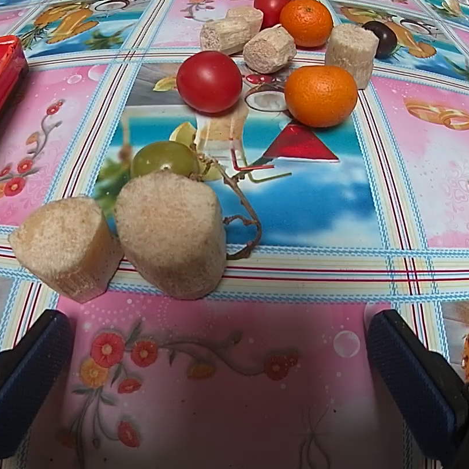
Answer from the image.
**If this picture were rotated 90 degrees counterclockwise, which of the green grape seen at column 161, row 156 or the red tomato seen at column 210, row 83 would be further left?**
The red tomato.

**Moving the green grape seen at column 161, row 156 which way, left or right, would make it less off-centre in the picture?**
Right.

